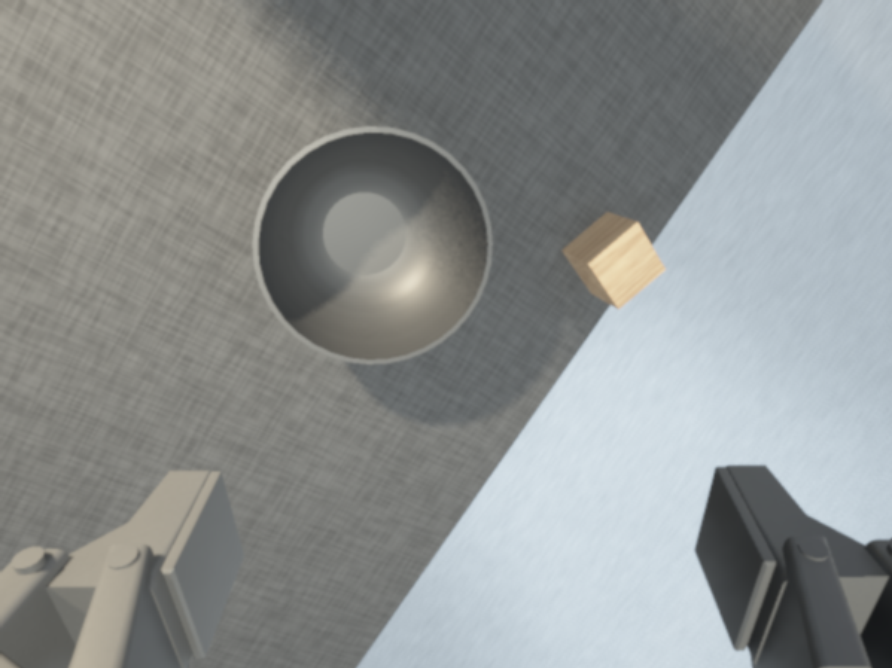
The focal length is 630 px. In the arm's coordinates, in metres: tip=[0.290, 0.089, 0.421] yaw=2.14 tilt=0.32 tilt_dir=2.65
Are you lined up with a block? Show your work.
Block: pixel (614, 259)
Going straight down, the gripper lands at: (327, 225)
Error right in the picture ~ 0.196 m
Error up in the picture ~ -0.028 m
Picture right, in the arm's axes = (cos(yaw), sin(yaw)) = (cos(2.14), sin(2.14)) = (-0.539, 0.842)
Picture up, in the arm's axes = (-sin(yaw), cos(yaw)) = (-0.842, -0.539)
Move = error right * picture right + error up * picture up = 0.196 * (-0.539, 0.842) + (-0.028) * (-0.842, -0.539) = (-0.082, 0.180) m
New position = tip + move = (0.290, 0.089) + (-0.082, 0.180) = (0.208, 0.269) m
Distance to move = sqrt((-0.082)**2 + 0.180**2) = 0.198 m
Lined up (within 0.02 m)? 0.198 >= 0.02, so no
